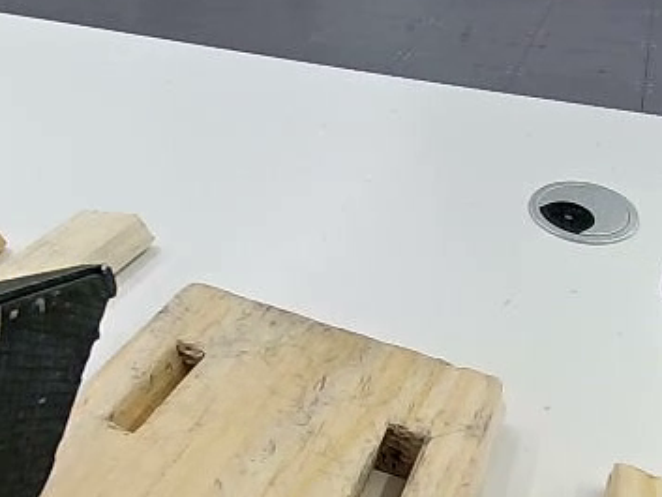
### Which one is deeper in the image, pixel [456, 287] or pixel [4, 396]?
pixel [456, 287]

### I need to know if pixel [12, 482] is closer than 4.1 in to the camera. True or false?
true

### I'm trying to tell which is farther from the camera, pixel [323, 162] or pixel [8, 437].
pixel [323, 162]

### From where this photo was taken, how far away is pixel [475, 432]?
approx. 7.2 in

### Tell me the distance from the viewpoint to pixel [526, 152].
approx. 14.0 in

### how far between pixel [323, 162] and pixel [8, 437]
approx. 11.9 in

